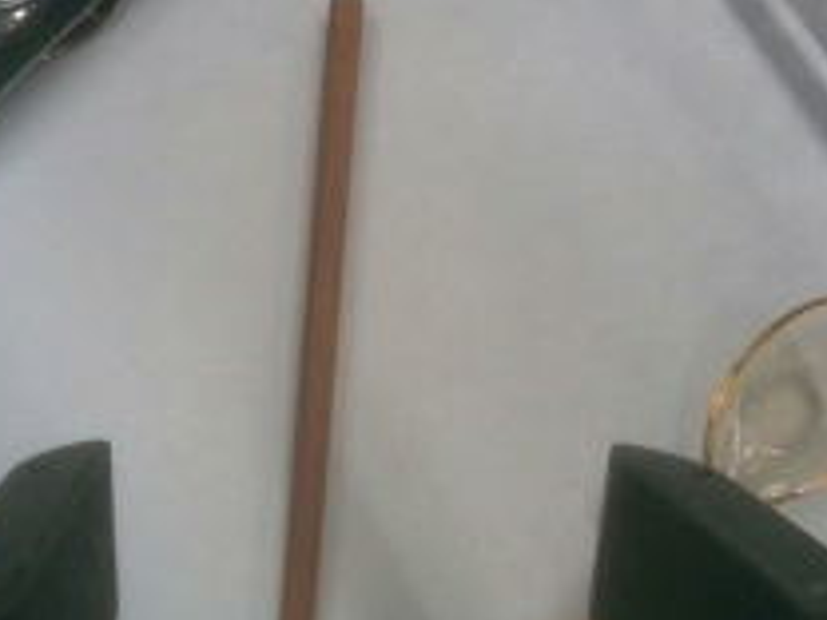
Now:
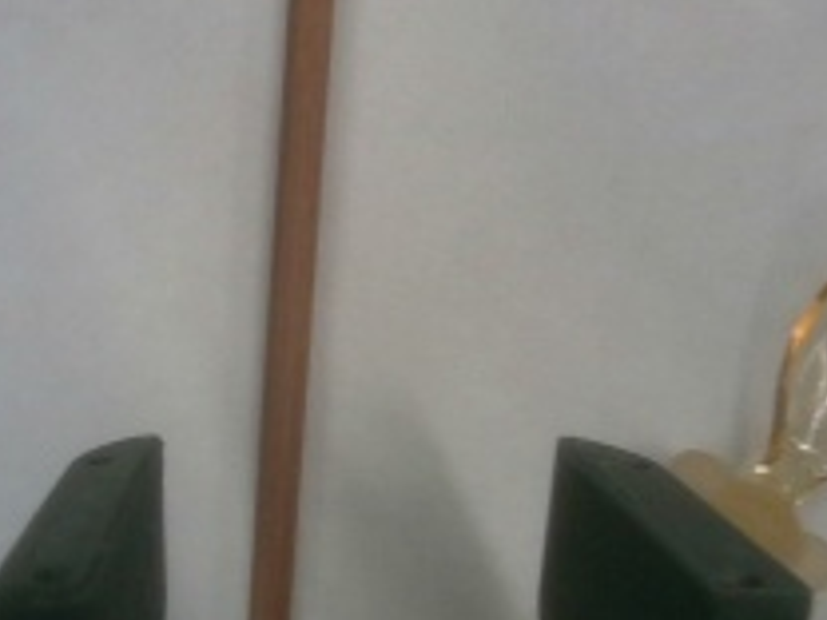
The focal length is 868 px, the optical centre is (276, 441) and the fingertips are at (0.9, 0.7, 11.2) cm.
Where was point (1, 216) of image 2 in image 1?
[87, 309]
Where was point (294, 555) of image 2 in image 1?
[318, 578]
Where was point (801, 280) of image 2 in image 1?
[718, 363]
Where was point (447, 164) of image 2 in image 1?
[440, 273]
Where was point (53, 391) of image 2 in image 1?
[124, 444]
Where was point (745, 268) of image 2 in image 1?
[673, 352]
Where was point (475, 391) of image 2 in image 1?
[466, 447]
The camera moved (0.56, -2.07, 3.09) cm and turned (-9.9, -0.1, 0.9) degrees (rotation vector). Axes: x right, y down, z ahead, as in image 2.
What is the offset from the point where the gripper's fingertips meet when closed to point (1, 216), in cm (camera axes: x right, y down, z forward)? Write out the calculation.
Match in image 1: (87, 309)
Lens distortion: small
Without the rotation = (87, 309) rotated by (9.9, 0.1, -0.9) degrees = (77, 153)
Parallax in x = 77 - 1 = 76 px
Pixels from centre = 77 - 276 = -199 px
Depth = (focal length × move right - pixels from centre × move ahead) / parallax = (868 × 0.56 - (-199) × 3.09) / 76 = (486.08 - (-614.91)) / 76 = 1100.99 / 76 = 14.5 cm
Right of the camera = (x - centre x) × depth / focal length = (1 - 276) × 14.5 / 868 = -4.6 cm
Down from the camera = (y - centre y) × depth / focal length = (216 - 441) × 14.5 / 868 = -3.8 cm
From the fingertips = (right, down, depth) - fingertips = (-4.6, -3.8, 14.5) - (0.9, 0.7, 11.2) = (-5.5, -4.5, 3.3) cm
Would the fingertips close on that exact spot? no
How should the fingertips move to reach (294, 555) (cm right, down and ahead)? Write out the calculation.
Match in image 1: (318, 578)
Lens distortion: small
Without the rotation = (318, 578) rotated by (9.9, 0.1, -0.9) degrees = (320, 426)
Parallax in y = 426 - 555 = -129 px
Pixels from centre = 426 - 441 = -15 px
Depth = (focal length × move down - pixels from centre × move ahead) / parallax = (868 × (-2.07) - (-15) × 3.09) / (-129) = (-1796.76 - (-46.35)) / (-129) = -1750.41 / (-129) = 13.6 cm
Right of the camera = (x - centre x) × depth / focal length = (294 - 276) × 13.6 / 868 = 0.3 cm
Down from the camera = (y - centre y) × depth / focal length = (555 - 441) × 13.6 / 868 = 1.8 cm
From the fingertips = (right, down, depth) - fingertips = (0.3, 1.8, 13.6) - (0.9, 0.7, 11.2) = (-0.6, 1.1, 2.4) cm
Would the fingertips close on that exact spot? no
